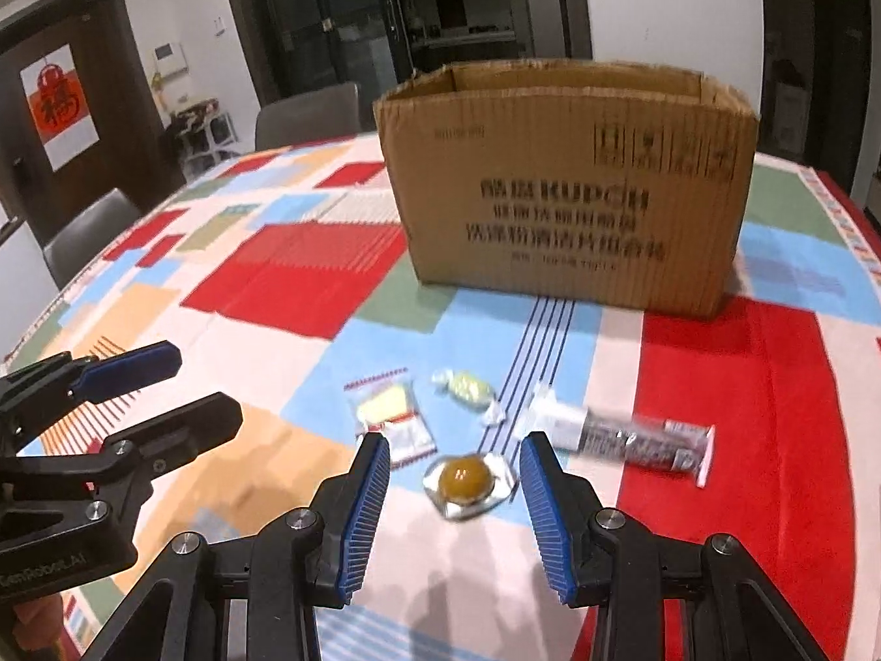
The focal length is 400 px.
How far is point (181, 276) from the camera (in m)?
0.448
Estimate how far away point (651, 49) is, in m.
0.935
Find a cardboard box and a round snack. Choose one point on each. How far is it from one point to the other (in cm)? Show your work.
Cardboard box: pixel (584, 180), depth ≈ 21.1 cm
Round snack: pixel (465, 481), depth ≈ 18.8 cm
Gap in the image plane ≈ 17.4 cm
Depth gap = 21.1 − 18.8 = 2.3 cm
Total distance = √(gap in the image plane² + depth gap²) = √(17.4² + 2.3²) = 17.6 cm
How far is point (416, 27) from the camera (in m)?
2.958
